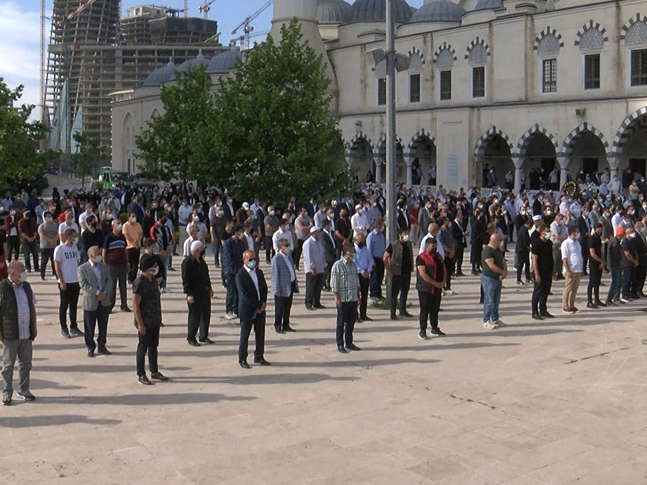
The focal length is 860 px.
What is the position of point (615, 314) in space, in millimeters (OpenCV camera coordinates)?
(4738, 1172, 14022)

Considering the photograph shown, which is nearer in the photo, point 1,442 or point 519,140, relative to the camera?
point 1,442

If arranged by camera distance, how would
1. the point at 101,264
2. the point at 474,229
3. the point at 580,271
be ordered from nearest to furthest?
the point at 101,264 < the point at 580,271 < the point at 474,229

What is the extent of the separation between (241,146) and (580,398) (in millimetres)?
16846

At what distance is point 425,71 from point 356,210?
2162cm

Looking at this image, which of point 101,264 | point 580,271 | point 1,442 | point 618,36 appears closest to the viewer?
point 1,442

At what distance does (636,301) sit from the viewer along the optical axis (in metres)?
15.4

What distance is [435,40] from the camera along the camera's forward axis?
38.8 m

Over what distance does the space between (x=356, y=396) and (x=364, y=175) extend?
37491mm

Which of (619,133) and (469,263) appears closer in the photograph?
(469,263)

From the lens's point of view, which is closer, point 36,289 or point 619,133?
point 36,289

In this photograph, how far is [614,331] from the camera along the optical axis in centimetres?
1262

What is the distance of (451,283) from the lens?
56.3ft

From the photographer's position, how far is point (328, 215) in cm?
1827

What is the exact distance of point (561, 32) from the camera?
33307mm

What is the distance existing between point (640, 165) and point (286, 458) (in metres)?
30.0

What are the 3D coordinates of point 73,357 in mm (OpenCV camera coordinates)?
(-3155, 1458, 10846)

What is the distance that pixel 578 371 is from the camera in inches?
407

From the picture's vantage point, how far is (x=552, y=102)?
34.0m

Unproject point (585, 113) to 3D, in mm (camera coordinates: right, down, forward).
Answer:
(9943, -4915, 32783)

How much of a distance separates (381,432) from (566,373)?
126 inches

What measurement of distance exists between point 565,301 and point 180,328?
6.22m

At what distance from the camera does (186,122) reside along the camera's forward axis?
3476cm
